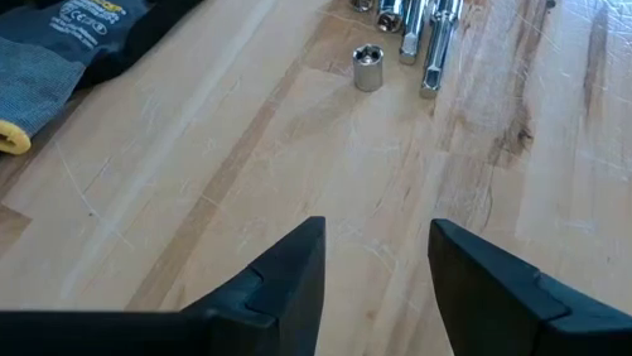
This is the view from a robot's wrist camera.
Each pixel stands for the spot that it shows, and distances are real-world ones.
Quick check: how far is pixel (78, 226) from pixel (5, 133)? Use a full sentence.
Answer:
The distance separating pixel (78, 226) and pixel (5, 133) is roughly 0.063 meters.
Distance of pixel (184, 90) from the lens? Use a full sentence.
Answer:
The depth of pixel (184, 90) is 0.244 meters.
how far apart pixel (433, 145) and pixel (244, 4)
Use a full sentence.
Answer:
Taking depth into account, pixel (433, 145) and pixel (244, 4) are 0.167 meters apart.
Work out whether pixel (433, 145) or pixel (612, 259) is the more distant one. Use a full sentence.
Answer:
Of pixel (433, 145) and pixel (612, 259), the one with the larger depth is pixel (433, 145).
